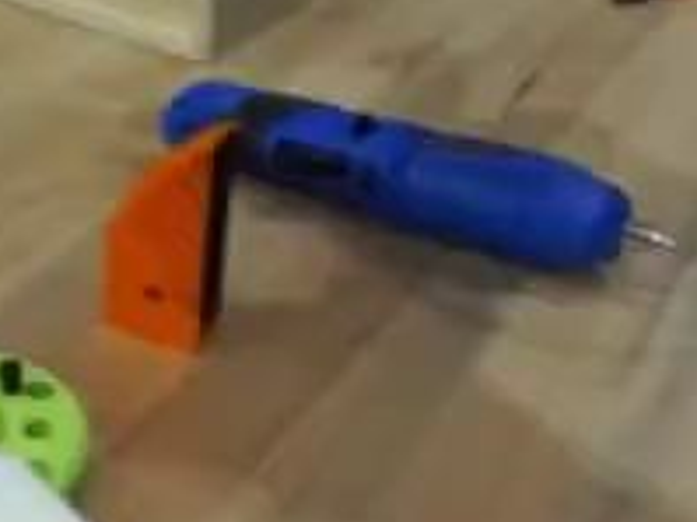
A straight line from the orange wedge at <173, 239> to the screwdriver at <404, 183> would be 126 millimetres long.
The distance from the camera to the orange wedge at <173, 239> is 440 millimetres.
The distance from the camera to the screwdriver at <404, 183> is 530 millimetres.
